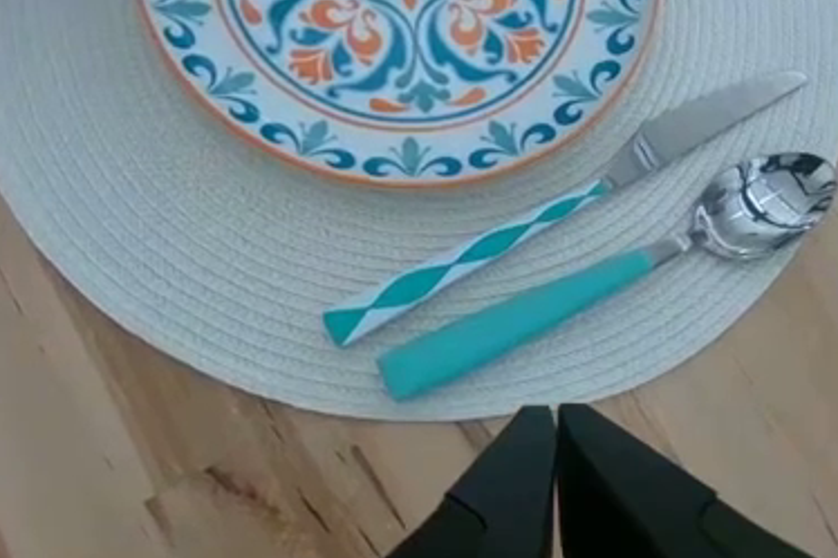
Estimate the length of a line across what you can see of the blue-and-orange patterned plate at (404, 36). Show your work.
Actual size ≈ 18.4 cm
Edge pixels: (160, 43), (646, 43)
Apparent size = 646 - 160 = 486 px
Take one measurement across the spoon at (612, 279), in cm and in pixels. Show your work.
Actual size ≈ 19.3 cm
Edge pixels: (391, 391), (834, 169)
Apparent size = √((834 - 391)² + (391 - 169)²) = 496 px
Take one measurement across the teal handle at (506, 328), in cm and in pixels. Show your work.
Actual size ≈ 11.3 cm
Edge pixels: (383, 381), (655, 264)
Apparent size = √((655 - 383)² + (381 - 264)²) = 296 px
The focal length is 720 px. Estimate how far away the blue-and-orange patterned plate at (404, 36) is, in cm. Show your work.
Depth = focal length × actual size / apparent size = 720 × 18.4 / 486 = 27.3 cm
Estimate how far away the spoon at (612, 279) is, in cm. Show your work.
Depth = focal length × actual size / apparent size = 720 × 19.3 / 496 = 28.0 cm
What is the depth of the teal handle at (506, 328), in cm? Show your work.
Depth = focal length × actual size / apparent size = 720 × 11.3 / 296 = 27.5 cm
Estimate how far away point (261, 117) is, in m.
0.262
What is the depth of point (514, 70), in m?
0.286
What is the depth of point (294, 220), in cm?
26.9
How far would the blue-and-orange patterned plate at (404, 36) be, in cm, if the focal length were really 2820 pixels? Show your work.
Depth = focal length × actual size / apparent size = 2820 × 18.4 / 486 = 106.8 cm
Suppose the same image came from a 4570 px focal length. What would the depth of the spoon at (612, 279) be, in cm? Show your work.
Depth = focal length × actual size / apparent size = 4570 × 19.3 / 496 = 177.8 cm
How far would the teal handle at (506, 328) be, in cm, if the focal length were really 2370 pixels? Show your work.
Depth = focal length × actual size / apparent size = 2370 × 11.3 / 296 = 90.5 cm
